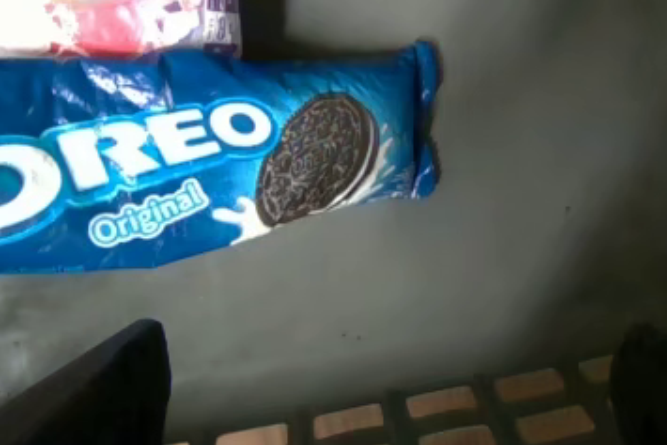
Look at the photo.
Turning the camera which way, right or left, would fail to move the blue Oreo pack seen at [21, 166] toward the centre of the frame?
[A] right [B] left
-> A
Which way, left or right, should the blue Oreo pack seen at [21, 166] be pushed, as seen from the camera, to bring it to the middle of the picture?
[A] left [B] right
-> B
